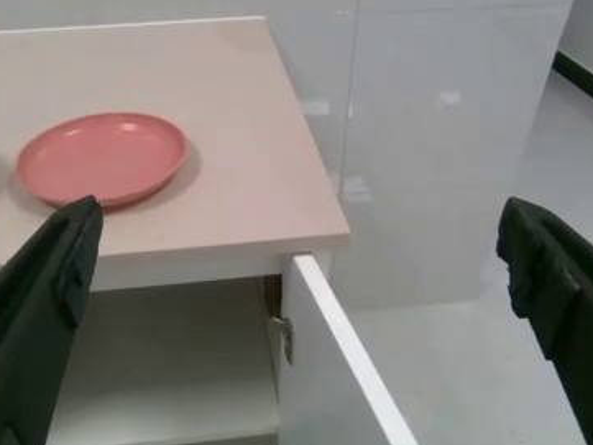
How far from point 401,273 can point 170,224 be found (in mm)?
992

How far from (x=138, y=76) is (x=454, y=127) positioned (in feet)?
2.270

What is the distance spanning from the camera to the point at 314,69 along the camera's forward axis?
99.7 centimetres

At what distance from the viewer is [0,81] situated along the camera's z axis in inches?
27.11

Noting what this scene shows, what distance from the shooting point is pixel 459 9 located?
3.173 ft

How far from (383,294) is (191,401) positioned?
2.577 feet

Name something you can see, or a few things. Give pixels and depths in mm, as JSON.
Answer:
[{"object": "door", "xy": [360, 391], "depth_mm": 369}]

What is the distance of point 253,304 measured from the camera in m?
0.838

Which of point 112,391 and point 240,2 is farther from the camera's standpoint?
point 240,2

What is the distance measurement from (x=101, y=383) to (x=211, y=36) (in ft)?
1.754

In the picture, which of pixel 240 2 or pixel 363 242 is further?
pixel 363 242

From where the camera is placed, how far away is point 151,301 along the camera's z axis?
838mm

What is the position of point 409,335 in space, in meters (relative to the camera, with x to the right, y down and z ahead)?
(0.258, 0.262, 1.252)

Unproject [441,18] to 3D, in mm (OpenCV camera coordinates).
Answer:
(255, -363, 973)

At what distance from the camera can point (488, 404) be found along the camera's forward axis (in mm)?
1132

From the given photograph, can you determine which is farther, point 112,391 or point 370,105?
point 370,105

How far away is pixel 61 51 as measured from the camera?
30.30 inches

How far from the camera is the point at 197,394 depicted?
72.3 cm
